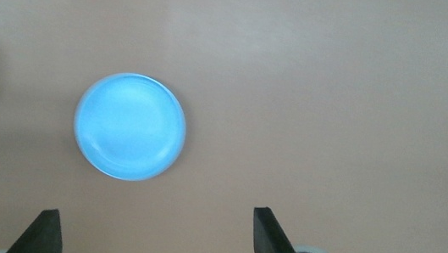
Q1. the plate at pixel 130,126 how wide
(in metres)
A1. Just about 0.203m.

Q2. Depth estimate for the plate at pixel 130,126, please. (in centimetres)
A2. It's roughly 62.0cm from the lens.

